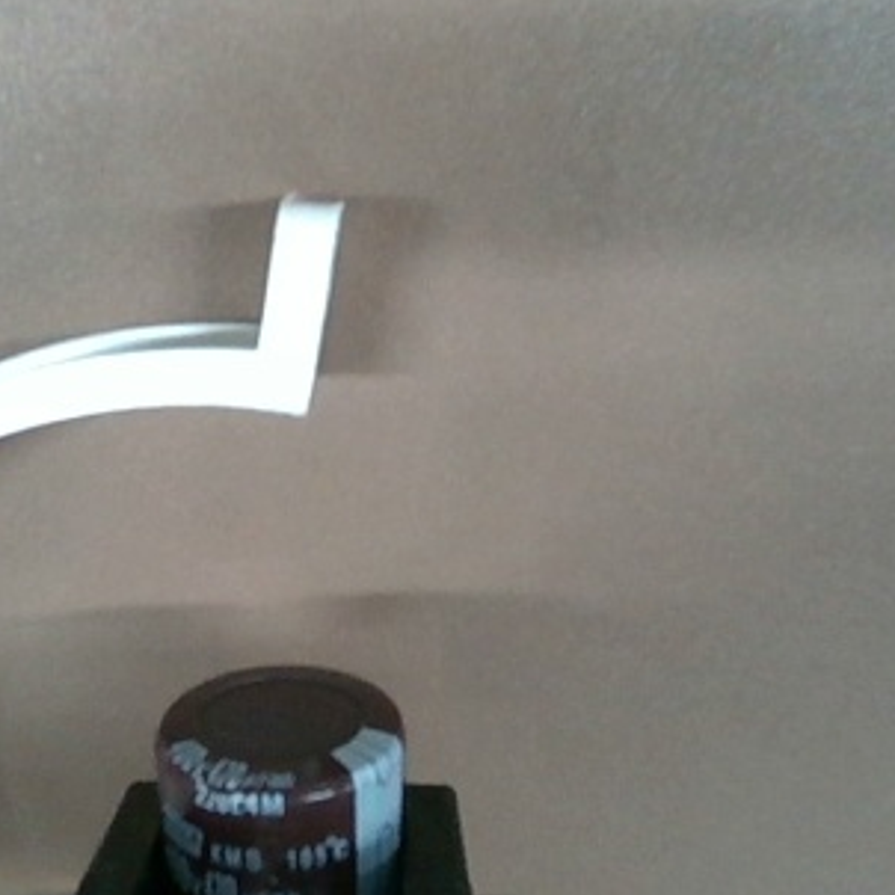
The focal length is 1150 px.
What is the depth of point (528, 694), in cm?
18.2
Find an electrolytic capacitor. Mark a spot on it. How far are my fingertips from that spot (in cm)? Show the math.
Where the fingertips would meet: pixel (287, 891), depth: about 16.4 cm
Electrolytic capacitor: pixel (274, 875), depth: about 12.5 cm
Forward = object depth - fingertip depth = 12.5 - 16.4 = -3.9 cm
Right of the fingertips: about 0.1 cm
Down from the fingertips: about -1.7 cm
Total distance = sqrt(forward^2 + right^2 + down^2) = sqrt((-3.9)^2 + 0.1^2 + (-1.7)^2) = 4.3 cm
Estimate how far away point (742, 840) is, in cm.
19.2
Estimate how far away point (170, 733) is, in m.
0.13
